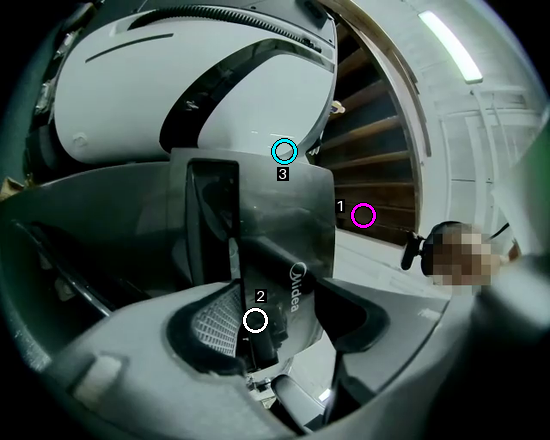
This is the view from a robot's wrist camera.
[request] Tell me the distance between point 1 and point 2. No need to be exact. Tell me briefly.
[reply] Measured point to point, point 1 and point 2 are 1.9 meters apart.
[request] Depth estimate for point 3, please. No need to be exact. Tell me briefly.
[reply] The distance from the camera to point 3 is 0.4 meters.
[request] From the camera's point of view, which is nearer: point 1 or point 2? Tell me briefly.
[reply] Between point 1 and point 2, the one closer to the camera is point 2.
